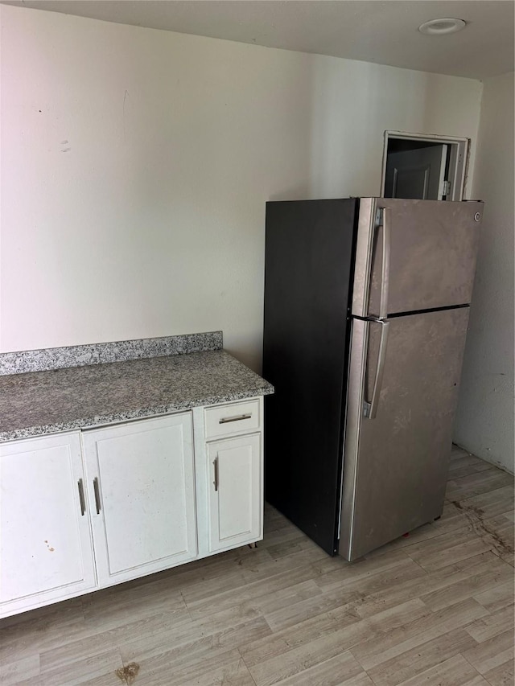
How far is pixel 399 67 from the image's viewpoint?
2.62 m

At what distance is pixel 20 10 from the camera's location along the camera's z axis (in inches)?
72.4

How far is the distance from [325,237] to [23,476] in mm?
1477

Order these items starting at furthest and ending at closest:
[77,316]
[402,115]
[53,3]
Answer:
[402,115] → [77,316] → [53,3]

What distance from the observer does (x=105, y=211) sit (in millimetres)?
2141

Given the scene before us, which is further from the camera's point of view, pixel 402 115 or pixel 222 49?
pixel 402 115

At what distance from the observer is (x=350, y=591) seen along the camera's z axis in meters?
2.08

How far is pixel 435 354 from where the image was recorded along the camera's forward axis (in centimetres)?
218

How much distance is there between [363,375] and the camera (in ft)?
6.49

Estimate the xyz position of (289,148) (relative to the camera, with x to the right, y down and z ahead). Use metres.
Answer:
(0.16, -1.00, 2.47)

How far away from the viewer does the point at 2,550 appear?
5.59 ft

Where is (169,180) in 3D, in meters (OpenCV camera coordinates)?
(-0.41, -0.76, 2.24)

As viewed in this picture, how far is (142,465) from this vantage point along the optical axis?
6.13 ft

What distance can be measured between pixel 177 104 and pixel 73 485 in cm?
169

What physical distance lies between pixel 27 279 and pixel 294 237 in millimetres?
1192

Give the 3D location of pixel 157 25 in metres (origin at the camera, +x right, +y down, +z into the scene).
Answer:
(-0.42, -1.33, 2.02)

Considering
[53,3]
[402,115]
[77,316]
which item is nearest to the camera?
[53,3]

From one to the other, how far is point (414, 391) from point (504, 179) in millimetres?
1546

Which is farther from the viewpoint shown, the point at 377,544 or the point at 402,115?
the point at 402,115

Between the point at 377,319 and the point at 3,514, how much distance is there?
5.07ft

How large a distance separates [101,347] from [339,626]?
156cm

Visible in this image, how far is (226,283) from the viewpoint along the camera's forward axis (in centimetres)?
249

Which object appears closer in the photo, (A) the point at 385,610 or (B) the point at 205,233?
(A) the point at 385,610
